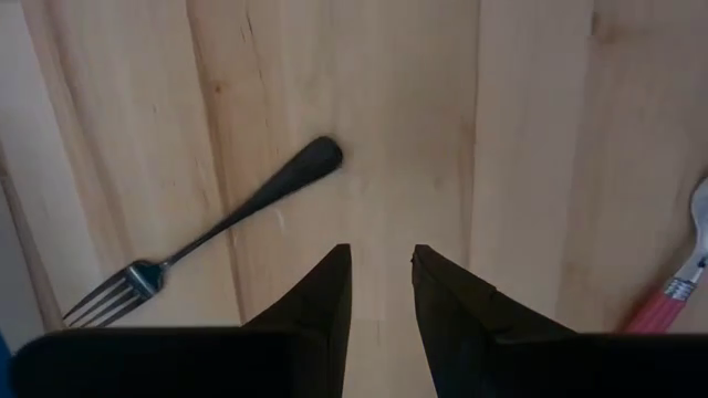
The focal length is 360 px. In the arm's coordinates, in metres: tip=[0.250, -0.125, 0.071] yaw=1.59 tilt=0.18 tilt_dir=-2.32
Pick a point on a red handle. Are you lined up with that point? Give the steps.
Red handle: at (657, 314)
Going straight down, the gripper lands at: (397, 203)
Gap right in the picture ≈ 0.138 m
Gap up in the picture ≈ -0.057 m
Picture right, in the arm's axes = (cos(yaw), sin(yaw)) = (cos(1.59), sin(1.59)) = (-0.019, 1.000)
Picture up, in the arm's axes = (-sin(yaw), cos(yaw)) = (-1.000, -0.019)
Move = gap right × picture right + gap up × picture up = 0.138 × (-0.019, 1.000) + (-0.057) × (-1.000, -0.019) = (0.054, 0.139) m
Goal = tip + move = (0.250, -0.125) + (0.054, 0.139) = (0.304, 0.014) m
Distance to move = √(0.054² + 0.139²) = 0.149 m
Lined up (within 0.02 m)? 0.149 ≥ 0.02, so no
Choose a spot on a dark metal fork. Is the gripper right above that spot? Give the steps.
Dark metal fork: at (134, 285)
Going straight down, the gripper lands at: (397, 203)
Gap right in the picture ≈ -0.166 m
Gap up in the picture ≈ -0.060 m
Picture right, in the arm's axes = (cos(yaw), sin(yaw)) = (cos(1.59), sin(1.59)) = (-0.019, 1.000)
Picture up, in the arm's axes = (-sin(yaw), cos(yaw)) = (-1.000, -0.019)
Move = gap right × picture right + gap up × picture up = -0.166 × (-0.019, 1.000) + (-0.060) × (-1.000, -0.019) = (0.063, -0.165) m
Goal = tip + move = (0.250, -0.125) + (0.063, -0.165) = (0.313, -0.290) m
Distance to move = √(0.063² + (-0.165)²) = 0.177 m
Lined up (within 0.02 m)? 0.177 ≥ 0.02, so no
